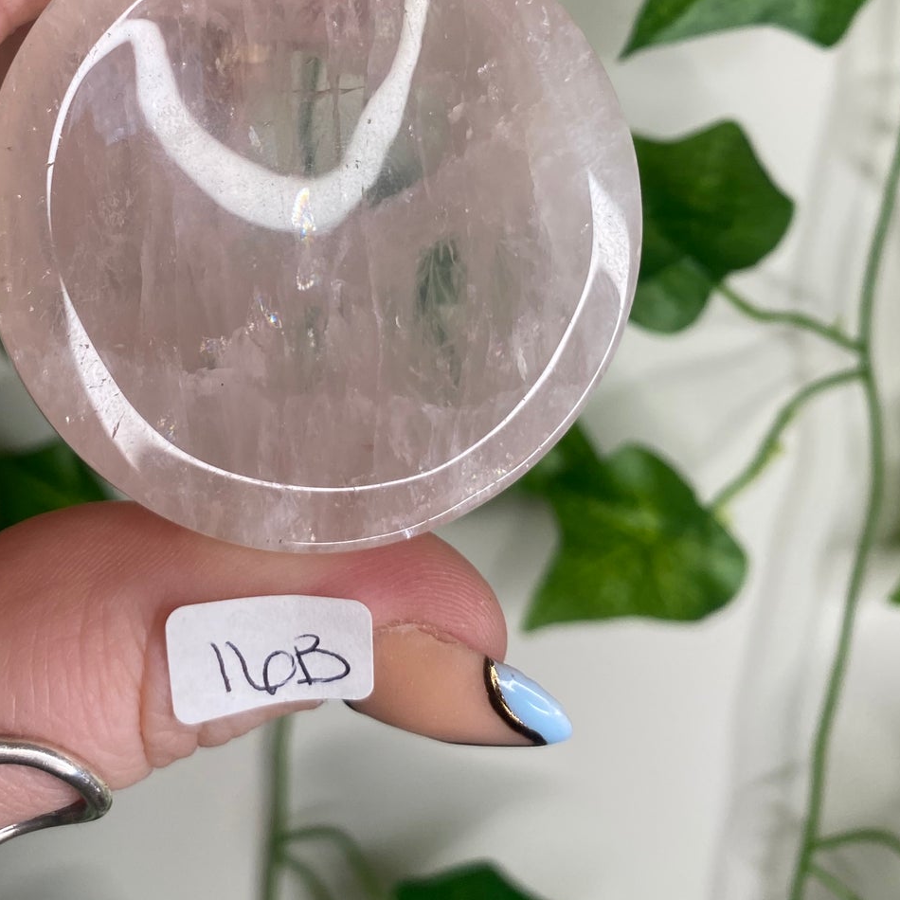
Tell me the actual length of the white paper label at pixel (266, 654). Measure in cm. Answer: 1.9 centimetres
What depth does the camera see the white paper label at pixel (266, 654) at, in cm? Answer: 15.0 centimetres
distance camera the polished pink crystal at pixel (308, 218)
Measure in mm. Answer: 152 millimetres
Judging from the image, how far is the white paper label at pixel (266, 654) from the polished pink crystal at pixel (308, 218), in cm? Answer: 4.1 centimetres
